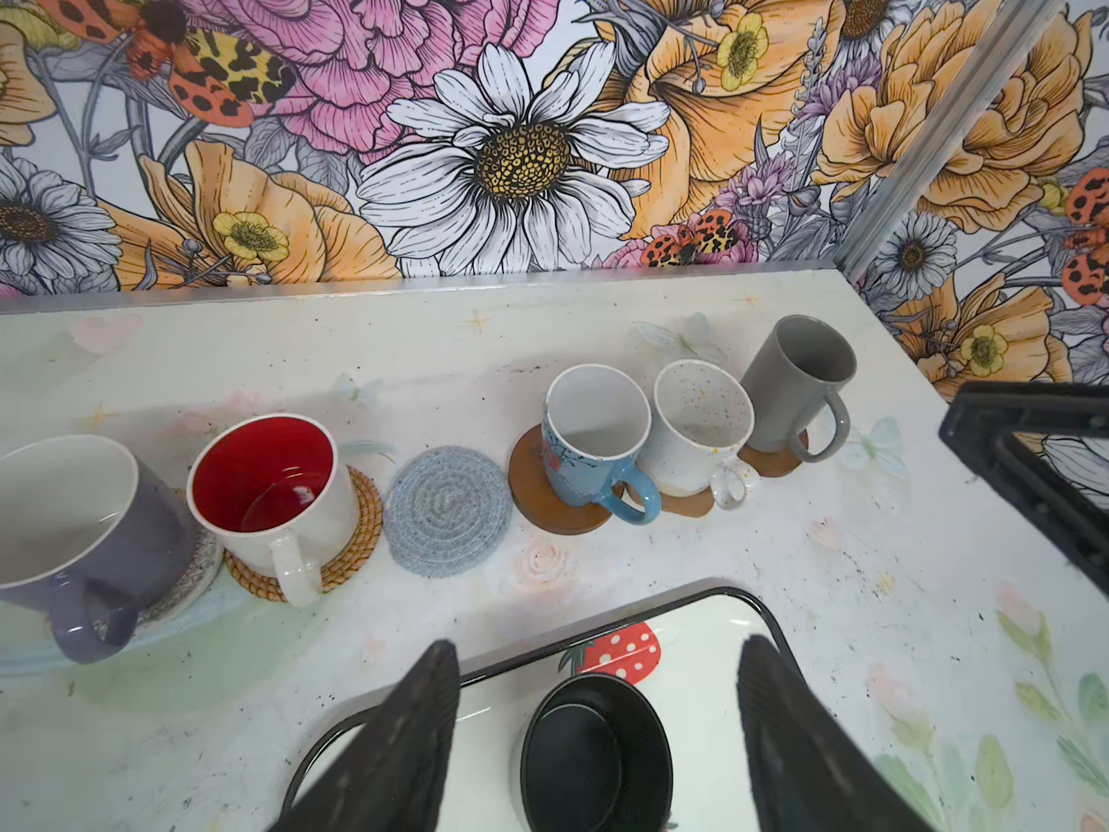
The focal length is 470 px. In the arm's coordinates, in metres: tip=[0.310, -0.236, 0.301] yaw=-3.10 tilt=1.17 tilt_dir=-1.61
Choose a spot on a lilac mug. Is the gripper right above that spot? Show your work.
Lilac mug: pixel (71, 527)
Spot straight below the gripper: (521, 760)
Gap right in the picture ≈ -0.312 m
Gap up in the picture ≈ 0.123 m
Picture right, in the arm's axes = (cos(yaw), sin(yaw)) = (cos(-3.10), sin(-3.10)) = (-0.999, -0.042)
Picture up, in the arm's axes = (-sin(yaw), cos(yaw)) = (0.042, -0.999)
Move = gap right × picture right + gap up × picture up = -0.312 × (-0.999, -0.042) + 0.123 × (0.042, -0.999) = (0.317, -0.110) m
New position = tip + move = (0.310, -0.236) + (0.317, -0.110) = (0.627, -0.346) m
Length of the move = √(0.317² + (-0.110)²) = 0.336 m
Lined up (within 0.02 m)? 0.336 ≥ 0.02, so no
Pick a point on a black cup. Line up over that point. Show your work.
Black cup: pixel (597, 764)
Spot straight below the gripper: (521, 760)
Gap right in the picture ≈ 0.057 m
Gap up in the picture ≈ 0.005 m
Picture right, in the arm's axes = (cos(yaw), sin(yaw)) = (cos(-3.10), sin(-3.10)) = (-0.999, -0.042)
Picture up, in the arm's axes = (-sin(yaw), cos(yaw)) = (0.042, -0.999)
Move = gap right × picture right + gap up × picture up = 0.057 × (-0.999, -0.042) + 0.005 × (0.042, -0.999) = (-0.057, -0.007) m
New position = tip + move = (0.310, -0.236) + (-0.057, -0.007) = (0.253, -0.243) m
Length of the move = √((-0.057)² + (-0.007)²) = 0.057 m
Lined up before moving (within 0.02 m)? 0.057 ≥ 0.02, so no
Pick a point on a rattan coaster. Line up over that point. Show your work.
Rattan coaster: pixel (352, 559)
Spot straight below the gripper: (521, 760)
Gap right in the picture ≈ -0.136 m
Gap up in the picture ≈ 0.124 m
Picture right, in the arm's axes = (cos(yaw), sin(yaw)) = (cos(-3.10), sin(-3.10)) = (-0.999, -0.042)
Picture up, in the arm's axes = (-sin(yaw), cos(yaw)) = (0.042, -0.999)
Move = gap right × picture right + gap up × picture up = -0.136 × (-0.999, -0.042) + 0.124 × (0.042, -0.999) = (0.141, -0.118) m
New position = tip + move = (0.310, -0.236) + (0.141, -0.118) = (0.451, -0.354) m
Length of the move = √(0.141² + (-0.118)²) = 0.184 m
Lined up before moving (within 0.02 m)? 0.184 ≥ 0.02, so no
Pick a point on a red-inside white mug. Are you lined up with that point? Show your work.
Red-inside white mug: pixel (274, 500)
Spot straight below the gripper: (521, 760)
Gap right in the picture ≈ -0.202 m
Gap up in the picture ≈ 0.158 m
Picture right, in the arm's axes = (cos(yaw), sin(yaw)) = (cos(-3.10), sin(-3.10)) = (-0.999, -0.042)
Picture up, in the arm's axes = (-sin(yaw), cos(yaw)) = (0.042, -0.999)
Move = gap right × picture right + gap up × picture up = -0.202 × (-0.999, -0.042) + 0.158 × (0.042, -0.999) = (0.208, -0.149) m
New position = tip + move = (0.310, -0.236) + (0.208, -0.149) = (0.518, -0.385) m
Length of the move = √(0.208² + (-0.149)²) = 0.256 m
Lined up (within 0.02 m)? 0.256 ≥ 0.02, so no
